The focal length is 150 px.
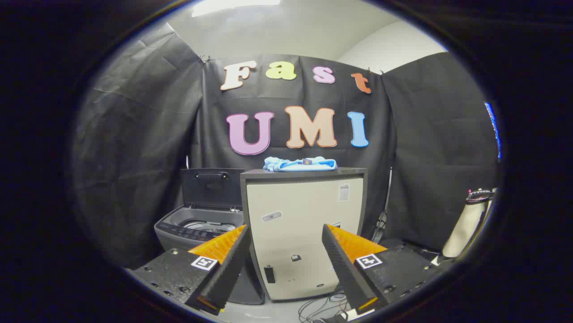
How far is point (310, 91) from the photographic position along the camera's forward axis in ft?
2.914

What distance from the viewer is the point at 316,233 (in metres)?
0.418

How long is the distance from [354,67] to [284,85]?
2.387 feet

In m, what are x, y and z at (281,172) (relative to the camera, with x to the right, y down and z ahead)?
(-0.022, 0.014, 0.397)

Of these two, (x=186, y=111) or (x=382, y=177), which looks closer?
(x=186, y=111)

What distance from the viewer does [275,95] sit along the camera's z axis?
867mm

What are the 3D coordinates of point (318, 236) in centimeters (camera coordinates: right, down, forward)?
(9.4, 25.6, 42.0)

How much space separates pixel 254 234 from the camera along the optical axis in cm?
38.7

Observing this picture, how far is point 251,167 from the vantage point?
89.2 centimetres

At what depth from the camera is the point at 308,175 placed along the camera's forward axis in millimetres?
395

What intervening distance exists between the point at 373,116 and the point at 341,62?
655mm

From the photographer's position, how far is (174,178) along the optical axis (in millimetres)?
688

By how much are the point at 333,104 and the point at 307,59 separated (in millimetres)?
527

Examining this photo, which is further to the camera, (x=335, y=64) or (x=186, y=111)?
(x=335, y=64)

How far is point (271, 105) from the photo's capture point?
0.868 meters

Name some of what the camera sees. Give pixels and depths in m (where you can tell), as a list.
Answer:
- plain white ceiling (286,31)
- pale cabinet (304,224): 0.410 m
- top-loading washer (197,229)

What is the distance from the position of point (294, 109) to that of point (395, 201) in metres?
1.218

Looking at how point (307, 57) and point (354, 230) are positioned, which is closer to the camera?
point (354, 230)
